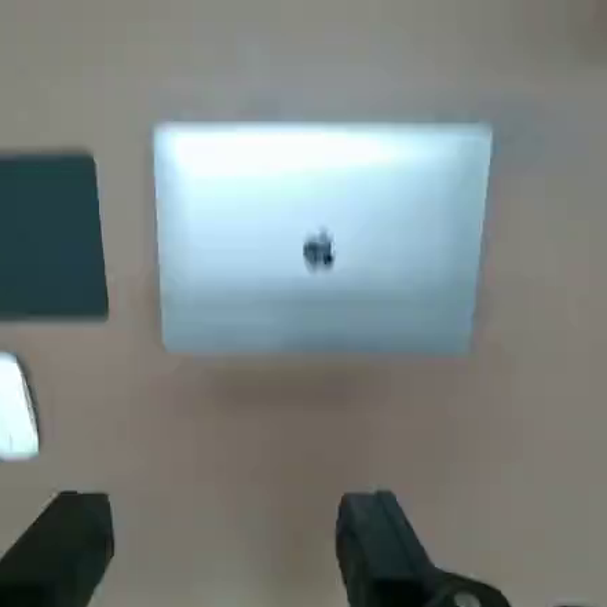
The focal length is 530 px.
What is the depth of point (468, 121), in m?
0.478
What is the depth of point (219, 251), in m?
0.508
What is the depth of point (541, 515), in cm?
58.1
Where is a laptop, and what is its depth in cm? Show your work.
Position in the image: (311, 237)
Endpoints: (157, 238), (481, 238)
Size in pixels = 481 - 157 = 324 px
True size ≈ 30.5 cm
Depth = focal length * true size / size in pixels = 530 * 30.5 / 324 = 49.9 cm
